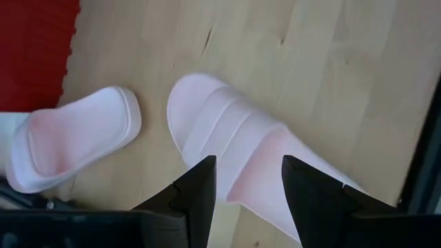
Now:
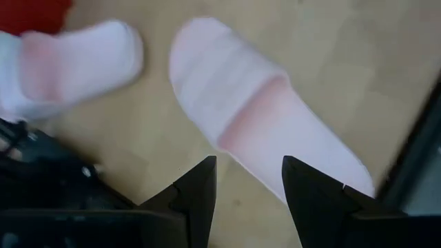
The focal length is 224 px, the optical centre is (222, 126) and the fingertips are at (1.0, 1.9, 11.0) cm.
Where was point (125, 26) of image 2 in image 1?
[119, 90]
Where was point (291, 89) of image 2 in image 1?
[291, 135]
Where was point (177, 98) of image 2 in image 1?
[181, 153]
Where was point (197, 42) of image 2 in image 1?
[193, 99]
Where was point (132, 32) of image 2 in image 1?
[127, 94]
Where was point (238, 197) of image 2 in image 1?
[255, 239]
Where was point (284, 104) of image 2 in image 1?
[287, 149]
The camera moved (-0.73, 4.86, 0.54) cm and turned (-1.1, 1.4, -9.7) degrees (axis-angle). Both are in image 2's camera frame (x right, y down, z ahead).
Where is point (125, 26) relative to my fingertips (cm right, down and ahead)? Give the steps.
Same point in image 1: (119, 90)
Lens distortion: small
With the camera's turn undone = (119, 90) rotated by (1.1, -1.4, 9.7) degrees = (120, 68)
Parallax in y = 68 - 26 = 42 px
Pixels from centre = 68 - 126 = -58 px
Depth = (focal length * move down - pixels from centre * move ahead) / parallax = (224 * 4.86 - (-58) * 0.54) / 42 = (1088.64 - (-31.32)) / 42 = 1119.96 / 42 = 26.7 cm
Right of the camera ≈ -11.7 cm
Down from the camera ≈ -12.0 cm
Offset = (right, down, depth) - fingertips = (-11.7, -12.0, 26.7) - (1.0, 1.9, 11.0) = (-12.7, -13.9, 15.7) cm
Between the fingers? no
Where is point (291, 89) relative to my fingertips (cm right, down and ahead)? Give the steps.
Same point in image 1: (291, 135)
Lens distortion: small
With the camera's turn undone = (291, 135) rotated by (1.1, -1.4, 9.7) degrees = (283, 142)
Parallax in y = 142 - 89 = 53 px
Pixels from centre = 142 - 126 = 16 px
Depth = (focal length * move down - pixels from centre * move ahead) / parallax = (224 * 4.86 - 16 * 0.54) / 53 = (1088.64 - 8.64) / 53 = 1080 / 53 = 20.4 cm
Right of the camera = (x - centre x) * depth / focal length = (291 - 222) * 20.4 / 224 = 6.3 cm
Down from the camera = (y - centre y) * depth / focal length = (89 - 126) * 20.4 / 224 = -3.4 cm
Offset = (right, down, depth) - fingertips = (6.3, -3.4, 20.4) - (1.0, 1.9, 11.0) = (5.3, -5.3, 9.4) cm
Between the fingers? no
